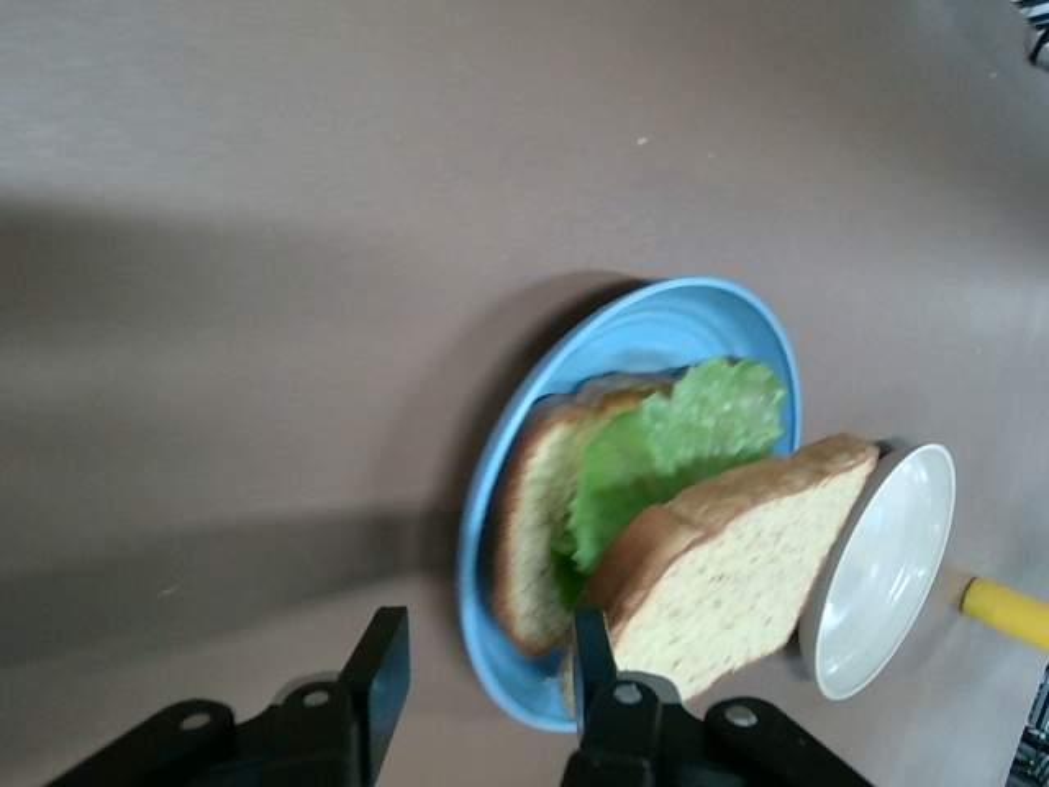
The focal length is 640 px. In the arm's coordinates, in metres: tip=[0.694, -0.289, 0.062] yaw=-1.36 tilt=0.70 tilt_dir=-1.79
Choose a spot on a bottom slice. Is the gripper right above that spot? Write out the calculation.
Bottom slice: at (533, 527)
Spot straight below the gripper: (379, 532)
Gap right in the picture ≈ 0.045 m
Gap up in the picture ≈ -0.003 m
Picture right, in the arm's axes = (cos(yaw), sin(yaw)) = (cos(-1.36), sin(-1.36)) = (0.209, -0.978)
Picture up, in the arm's axes = (-sin(yaw), cos(yaw)) = (0.978, 0.209)
Move = gap right · picture right + gap up · picture up = 0.045 · (0.209, -0.978) + (-0.003) · (0.978, 0.209) = (0.006, -0.045) m
New position = tip + move = (0.694, -0.289) + (0.006, -0.045) = (0.700, -0.334) m
Length of the move = √(0.006² + (-0.045)²) = 0.045 m
Lined up (within 0.02 m)? 0.045 ≥ 0.02, so no
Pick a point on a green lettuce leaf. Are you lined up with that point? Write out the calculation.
Green lettuce leaf: at (672, 453)
Spot straight below the gripper: (379, 532)
Gap right in the picture ≈ 0.100 m
Gap up in the picture ≈ 0.013 m
Picture right, in the arm's axes = (cos(yaw), sin(yaw)) = (cos(-1.36), sin(-1.36)) = (0.209, -0.978)
Picture up, in the arm's axes = (-sin(yaw), cos(yaw)) = (0.978, 0.209)
Move = gap right · picture right + gap up · picture up = 0.100 · (0.209, -0.978) + 0.013 · (0.978, 0.209) = (0.034, -0.095) m
New position = tip + move = (0.694, -0.289) + (0.034, -0.095) = (0.728, -0.384) m
Length of the move = √(0.034² + (-0.095)²) = 0.101 m
Lined up (within 0.02 m)? 0.101 ≥ 0.02, so no
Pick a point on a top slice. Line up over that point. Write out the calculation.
Top slice: at (738, 566)
Spot straight below the gripper: (379, 532)
Gap right in the picture ≈ 0.105 m
Gap up in the picture ≈ -0.022 m
Picture right, in the arm's axes = (cos(yaw), sin(yaw)) = (cos(-1.36), sin(-1.36)) = (0.209, -0.978)
Picture up, in the arm's axes = (-sin(yaw), cos(yaw)) = (0.978, 0.209)
Move = gap right · picture right + gap up · picture up = 0.105 · (0.209, -0.978) + (-0.022) · (0.978, 0.209) = (0.000, -0.107) m
New position = tip + move = (0.694, -0.289) + (0.000, -0.107) = (0.694, -0.396) m
Length of the move = √(0.000² + (-0.107)²) = 0.107 m
Lined up to begin with (within 0.02 m)? 0.107 ≥ 0.02, so no
